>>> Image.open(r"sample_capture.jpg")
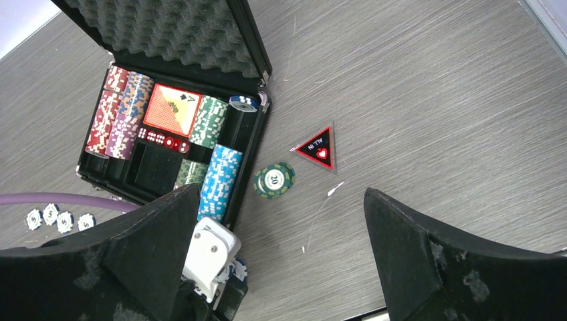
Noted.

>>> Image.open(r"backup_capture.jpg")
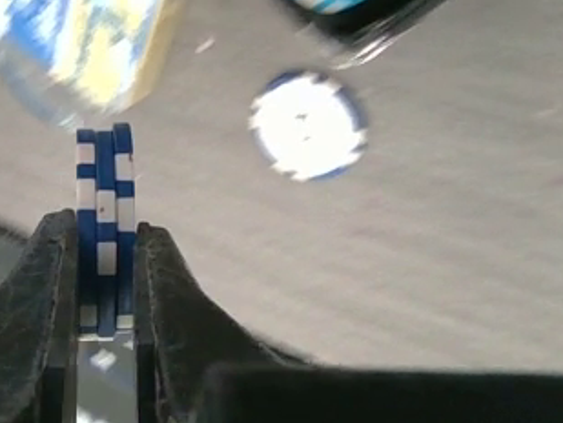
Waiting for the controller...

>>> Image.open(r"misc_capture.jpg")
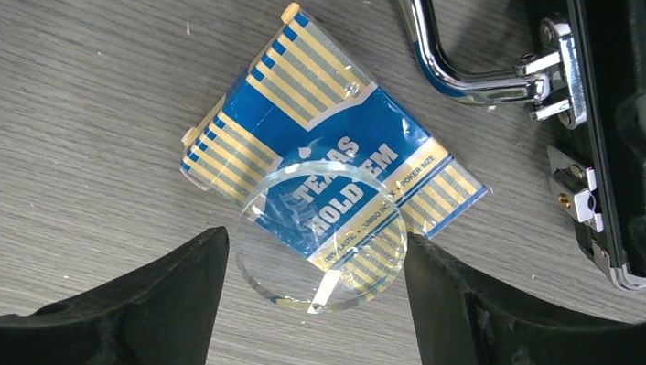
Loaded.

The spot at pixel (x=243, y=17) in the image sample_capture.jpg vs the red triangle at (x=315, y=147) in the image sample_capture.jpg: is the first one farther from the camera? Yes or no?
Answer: no
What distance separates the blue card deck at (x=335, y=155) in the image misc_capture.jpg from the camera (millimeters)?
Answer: I'd say 135 millimeters.
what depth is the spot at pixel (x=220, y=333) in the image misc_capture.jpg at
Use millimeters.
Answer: Somewhere near 203 millimeters.
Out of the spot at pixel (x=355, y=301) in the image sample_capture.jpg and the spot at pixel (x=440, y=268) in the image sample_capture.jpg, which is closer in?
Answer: The spot at pixel (x=440, y=268) in the image sample_capture.jpg is closest.
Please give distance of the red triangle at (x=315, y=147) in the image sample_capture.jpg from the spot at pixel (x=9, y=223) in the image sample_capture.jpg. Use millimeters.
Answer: ~628 millimeters
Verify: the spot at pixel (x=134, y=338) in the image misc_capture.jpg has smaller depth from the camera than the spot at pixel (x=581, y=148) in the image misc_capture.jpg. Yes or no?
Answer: yes
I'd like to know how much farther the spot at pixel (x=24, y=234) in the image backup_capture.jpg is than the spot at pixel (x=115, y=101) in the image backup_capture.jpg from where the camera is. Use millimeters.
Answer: The spot at pixel (x=24, y=234) in the image backup_capture.jpg sits 106 millimeters further back.
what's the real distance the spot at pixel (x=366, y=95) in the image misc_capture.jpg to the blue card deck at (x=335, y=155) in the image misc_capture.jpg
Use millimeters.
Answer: Looks like 22 millimeters.
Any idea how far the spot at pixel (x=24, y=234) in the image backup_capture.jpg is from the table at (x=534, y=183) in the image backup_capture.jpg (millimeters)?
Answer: Best guess: 250 millimeters.
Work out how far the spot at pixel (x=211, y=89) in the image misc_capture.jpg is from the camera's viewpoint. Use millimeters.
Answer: Roughly 146 millimeters from the viewpoint.
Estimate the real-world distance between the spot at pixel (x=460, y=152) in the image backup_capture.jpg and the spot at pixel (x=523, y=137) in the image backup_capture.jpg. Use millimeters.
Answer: About 20 millimeters, straight-line.
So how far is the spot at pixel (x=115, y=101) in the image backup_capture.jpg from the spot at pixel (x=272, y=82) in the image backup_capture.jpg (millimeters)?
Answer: 59 millimeters
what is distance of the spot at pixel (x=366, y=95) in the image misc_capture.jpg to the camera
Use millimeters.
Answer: That's 127 millimeters.
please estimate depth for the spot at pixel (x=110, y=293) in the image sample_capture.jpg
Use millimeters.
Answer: About 77 millimeters from the camera.
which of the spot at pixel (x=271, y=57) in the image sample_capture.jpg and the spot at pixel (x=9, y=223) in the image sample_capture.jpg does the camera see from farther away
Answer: The spot at pixel (x=9, y=223) in the image sample_capture.jpg sits farther back.
